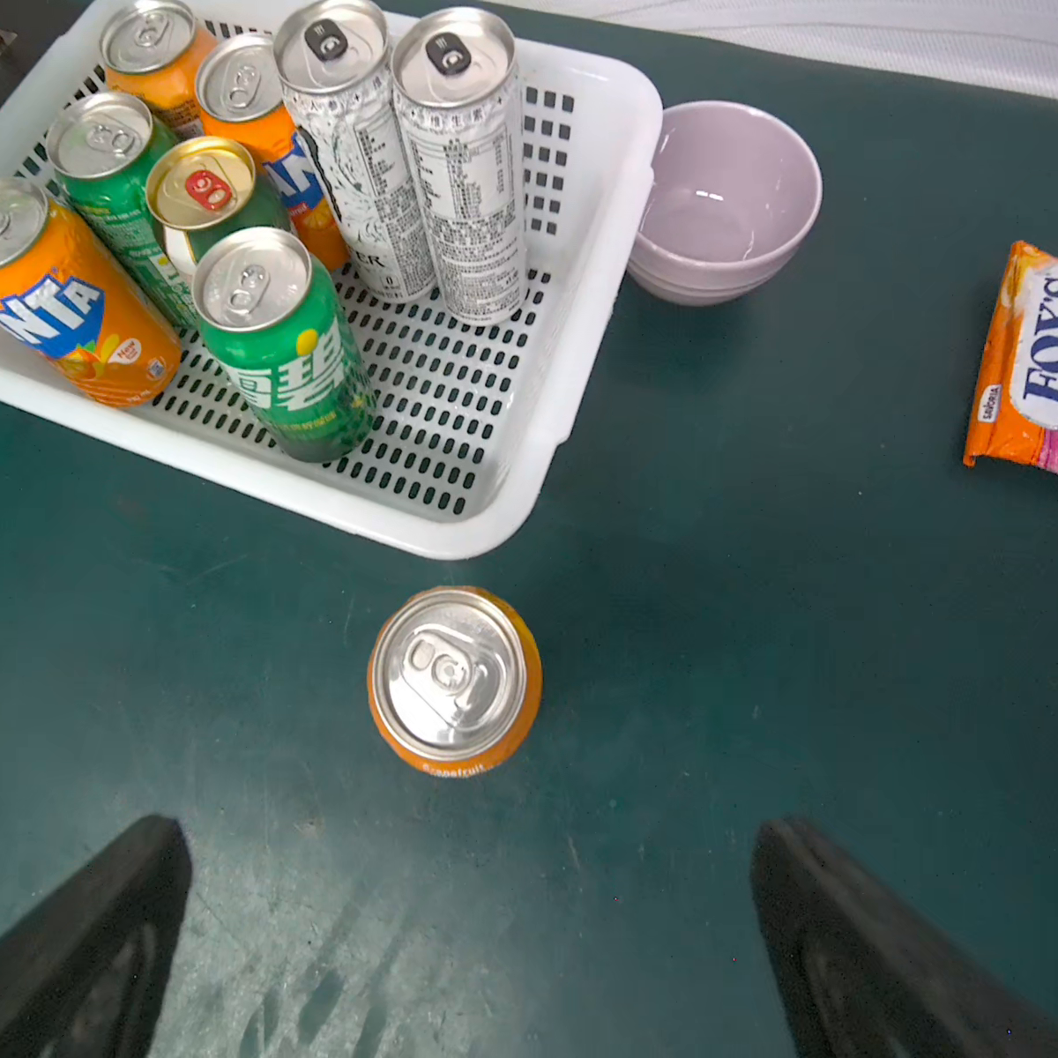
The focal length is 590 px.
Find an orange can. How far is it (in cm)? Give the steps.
Pixel: (32, 266)
Edge pixels: (20, 341), (102, 246)
Size in the image = √((102 − 20)² + (341 − 246)²) = 125 px
True size ≈ 6.3 cm
Depth = focal length × true size / size in the image = 590 × 6.3 / 125 = 29.7 cm
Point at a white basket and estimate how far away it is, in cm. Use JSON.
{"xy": [479, 391], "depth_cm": 37.6}
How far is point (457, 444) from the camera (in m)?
0.365
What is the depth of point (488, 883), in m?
0.292
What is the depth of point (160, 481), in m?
0.379
